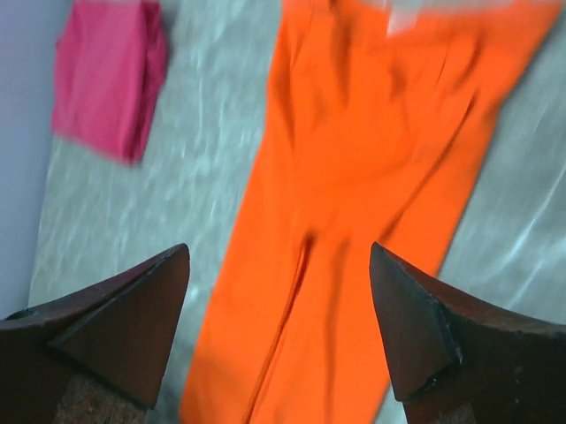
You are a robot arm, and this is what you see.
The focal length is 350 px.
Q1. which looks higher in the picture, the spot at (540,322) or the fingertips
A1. the fingertips

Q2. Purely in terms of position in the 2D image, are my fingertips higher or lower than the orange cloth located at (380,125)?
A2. lower

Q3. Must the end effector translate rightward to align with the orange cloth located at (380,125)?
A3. yes

